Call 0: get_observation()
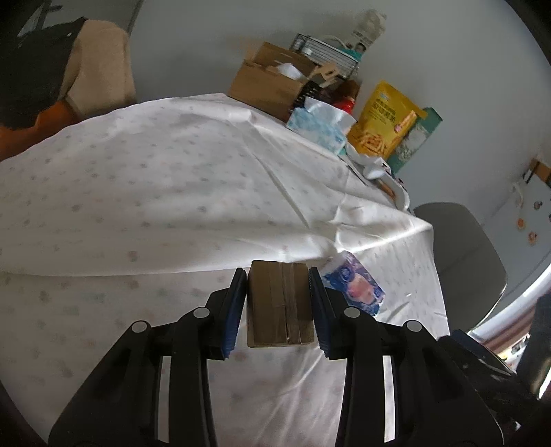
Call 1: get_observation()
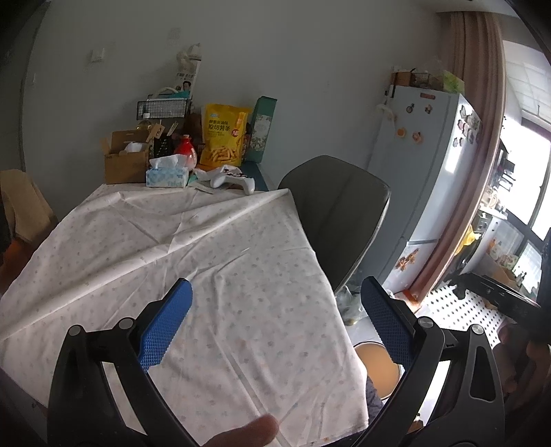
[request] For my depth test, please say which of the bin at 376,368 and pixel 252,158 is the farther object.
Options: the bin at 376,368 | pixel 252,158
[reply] pixel 252,158
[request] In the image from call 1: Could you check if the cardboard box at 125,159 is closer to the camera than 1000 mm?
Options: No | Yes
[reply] Yes
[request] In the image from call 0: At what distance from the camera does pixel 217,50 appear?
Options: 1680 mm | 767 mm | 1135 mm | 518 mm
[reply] 767 mm
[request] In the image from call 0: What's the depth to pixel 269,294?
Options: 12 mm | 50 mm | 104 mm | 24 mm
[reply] 104 mm
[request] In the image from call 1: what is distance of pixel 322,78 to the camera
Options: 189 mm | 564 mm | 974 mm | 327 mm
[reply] 974 mm
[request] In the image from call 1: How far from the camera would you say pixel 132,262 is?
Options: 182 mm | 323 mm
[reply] 323 mm
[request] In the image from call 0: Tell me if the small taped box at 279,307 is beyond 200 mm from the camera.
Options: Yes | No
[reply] No
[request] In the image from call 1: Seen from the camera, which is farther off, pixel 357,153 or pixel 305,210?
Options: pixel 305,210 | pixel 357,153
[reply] pixel 357,153
